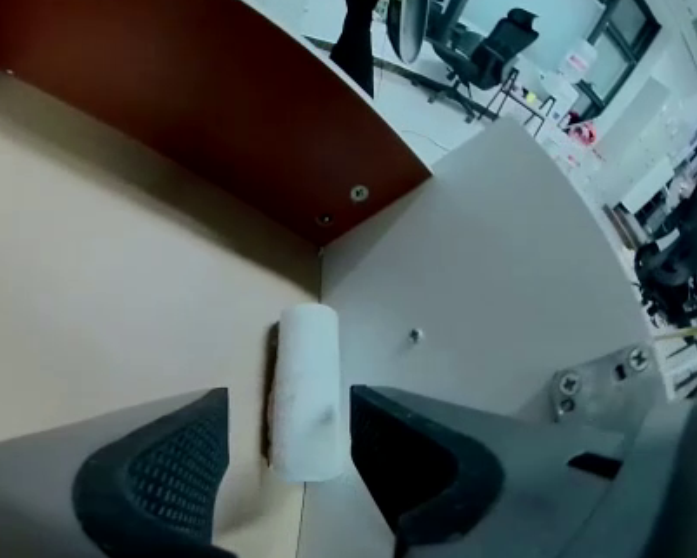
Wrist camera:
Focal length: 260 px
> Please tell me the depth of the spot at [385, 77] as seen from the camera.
2116 mm.
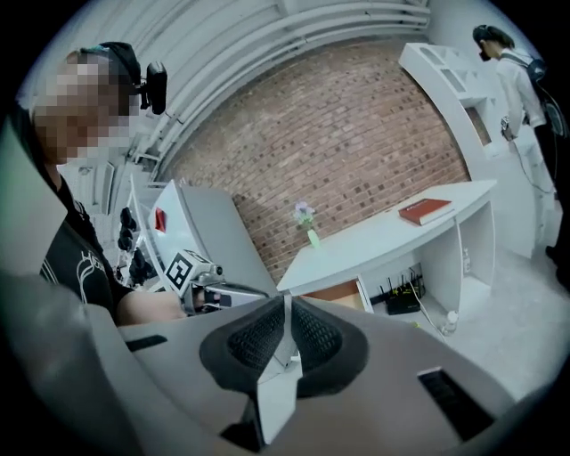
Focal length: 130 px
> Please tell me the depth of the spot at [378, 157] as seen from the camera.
906 mm.
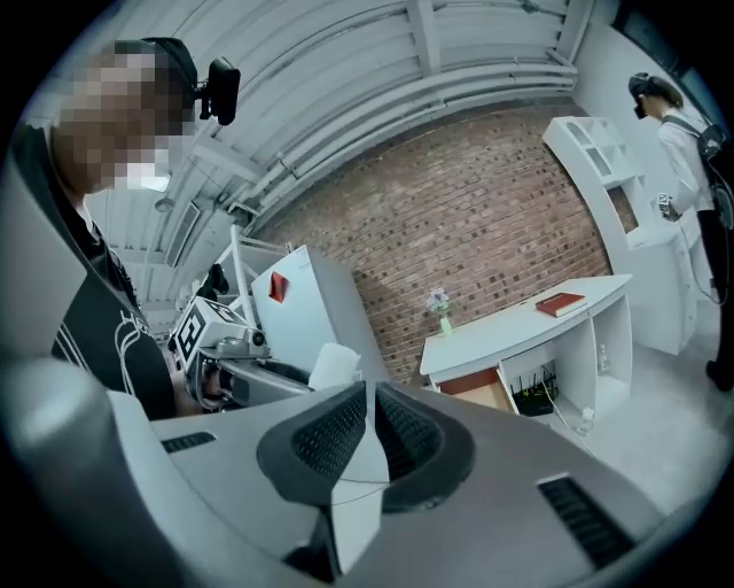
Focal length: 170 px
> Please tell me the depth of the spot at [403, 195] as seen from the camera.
1390 mm.
